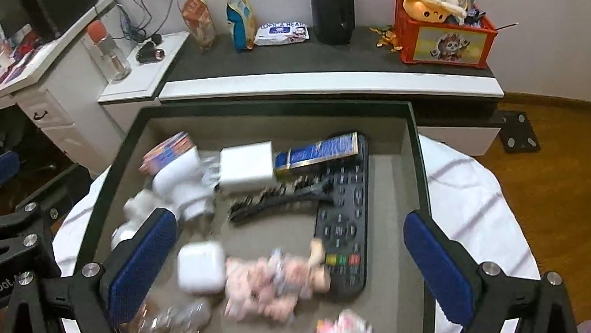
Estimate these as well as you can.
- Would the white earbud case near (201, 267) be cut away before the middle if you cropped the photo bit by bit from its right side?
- no
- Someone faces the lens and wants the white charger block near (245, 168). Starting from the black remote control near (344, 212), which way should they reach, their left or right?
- right
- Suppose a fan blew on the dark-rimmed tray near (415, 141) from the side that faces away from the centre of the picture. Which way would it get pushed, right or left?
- left
